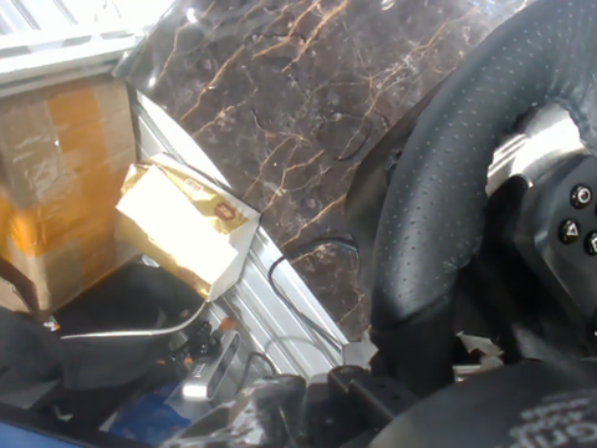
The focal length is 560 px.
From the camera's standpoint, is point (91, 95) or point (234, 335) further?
point (234, 335)

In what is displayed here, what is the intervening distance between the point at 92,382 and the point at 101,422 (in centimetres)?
12.0

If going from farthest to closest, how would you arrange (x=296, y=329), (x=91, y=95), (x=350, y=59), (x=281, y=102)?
(x=296, y=329) → (x=91, y=95) → (x=281, y=102) → (x=350, y=59)

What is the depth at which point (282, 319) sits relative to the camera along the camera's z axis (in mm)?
567

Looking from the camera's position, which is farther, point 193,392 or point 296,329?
point 296,329

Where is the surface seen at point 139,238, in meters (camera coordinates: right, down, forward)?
(-0.144, 0.013, 0.517)

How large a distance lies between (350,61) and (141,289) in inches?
12.44

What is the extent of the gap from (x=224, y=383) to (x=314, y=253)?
0.672 feet

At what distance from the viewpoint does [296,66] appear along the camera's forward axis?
0.447 metres

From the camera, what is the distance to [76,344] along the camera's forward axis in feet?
1.594

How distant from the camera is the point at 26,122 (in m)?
0.447

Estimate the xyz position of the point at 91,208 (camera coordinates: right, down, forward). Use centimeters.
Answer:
(-19.0, -1.4, 52.6)

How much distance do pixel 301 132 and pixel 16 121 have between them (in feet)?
0.717

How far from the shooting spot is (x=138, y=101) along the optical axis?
0.528 m

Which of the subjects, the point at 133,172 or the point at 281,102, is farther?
the point at 133,172

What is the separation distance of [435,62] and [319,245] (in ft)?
0.628

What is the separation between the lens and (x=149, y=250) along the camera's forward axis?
0.512 m

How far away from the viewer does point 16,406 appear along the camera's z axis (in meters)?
0.567

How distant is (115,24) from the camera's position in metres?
0.495

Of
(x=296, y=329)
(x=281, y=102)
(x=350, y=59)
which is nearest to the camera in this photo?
(x=350, y=59)

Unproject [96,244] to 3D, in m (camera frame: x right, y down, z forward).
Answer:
(-0.193, 0.020, 0.546)

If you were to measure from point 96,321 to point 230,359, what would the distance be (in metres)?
0.135

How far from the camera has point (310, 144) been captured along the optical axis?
470mm
